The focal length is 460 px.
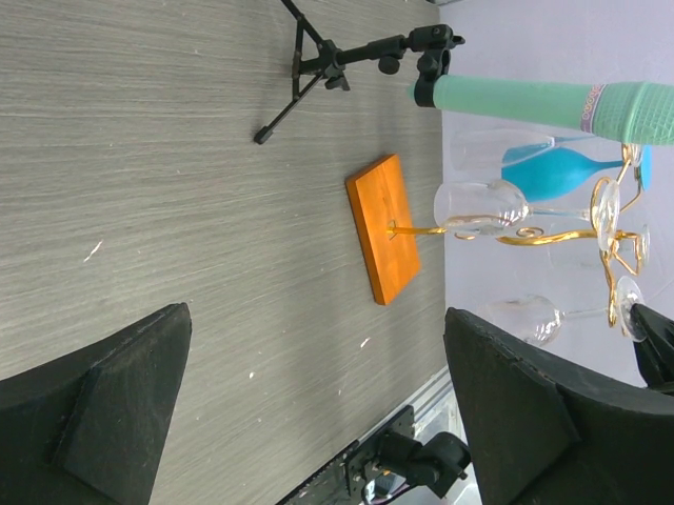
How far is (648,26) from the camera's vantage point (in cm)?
69.3

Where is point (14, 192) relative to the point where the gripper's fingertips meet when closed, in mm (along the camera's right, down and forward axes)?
(-241, -65, 191)

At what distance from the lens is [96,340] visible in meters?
0.40

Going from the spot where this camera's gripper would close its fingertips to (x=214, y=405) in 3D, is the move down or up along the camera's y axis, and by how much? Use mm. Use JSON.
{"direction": "down", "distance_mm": 153}

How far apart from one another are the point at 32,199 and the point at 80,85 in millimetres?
104

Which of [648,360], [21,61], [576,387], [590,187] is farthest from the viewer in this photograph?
[590,187]

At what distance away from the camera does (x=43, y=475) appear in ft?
0.23

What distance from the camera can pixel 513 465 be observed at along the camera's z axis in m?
0.09

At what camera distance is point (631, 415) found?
59 millimetres

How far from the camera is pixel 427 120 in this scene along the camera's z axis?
0.83m

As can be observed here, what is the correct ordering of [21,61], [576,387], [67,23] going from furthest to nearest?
[67,23]
[21,61]
[576,387]

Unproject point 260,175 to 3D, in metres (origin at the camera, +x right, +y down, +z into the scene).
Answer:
(-0.090, -0.091, 0.533)

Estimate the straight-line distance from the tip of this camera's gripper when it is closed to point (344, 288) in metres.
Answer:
0.53

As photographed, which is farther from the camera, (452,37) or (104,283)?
(452,37)

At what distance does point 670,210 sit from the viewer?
72.4 centimetres

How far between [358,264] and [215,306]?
0.861 ft

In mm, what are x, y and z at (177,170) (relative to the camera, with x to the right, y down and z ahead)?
(-159, -81, 448)

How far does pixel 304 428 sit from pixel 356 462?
0.15 meters

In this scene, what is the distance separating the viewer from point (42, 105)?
0.35 meters

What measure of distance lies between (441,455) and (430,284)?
31.3 cm

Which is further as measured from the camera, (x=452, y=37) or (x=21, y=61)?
(x=452, y=37)

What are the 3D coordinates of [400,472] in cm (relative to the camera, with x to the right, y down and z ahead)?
(10.2, 35.4, 73.0)

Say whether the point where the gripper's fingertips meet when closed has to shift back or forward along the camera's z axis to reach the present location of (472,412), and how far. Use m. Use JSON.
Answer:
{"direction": "back", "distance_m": 0.031}

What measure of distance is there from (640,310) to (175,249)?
48.5cm

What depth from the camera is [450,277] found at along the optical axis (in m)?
0.95

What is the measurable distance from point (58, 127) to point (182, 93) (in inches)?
4.95

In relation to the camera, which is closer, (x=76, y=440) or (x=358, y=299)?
(x=76, y=440)
